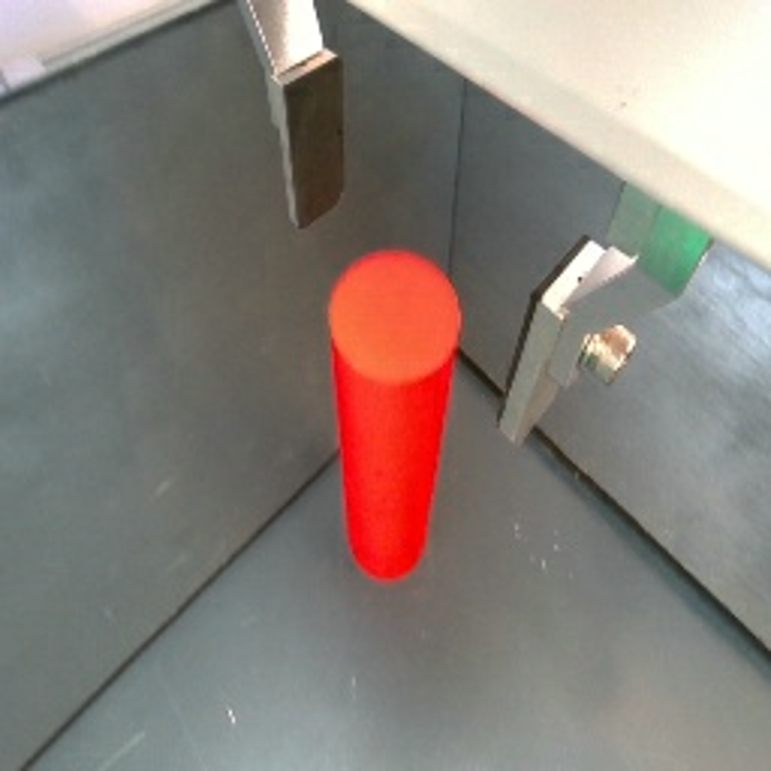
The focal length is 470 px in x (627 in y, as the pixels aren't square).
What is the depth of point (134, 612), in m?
0.256
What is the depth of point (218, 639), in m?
0.269
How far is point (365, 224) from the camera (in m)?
0.318
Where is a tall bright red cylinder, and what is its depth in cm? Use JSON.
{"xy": [396, 317], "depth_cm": 17.8}
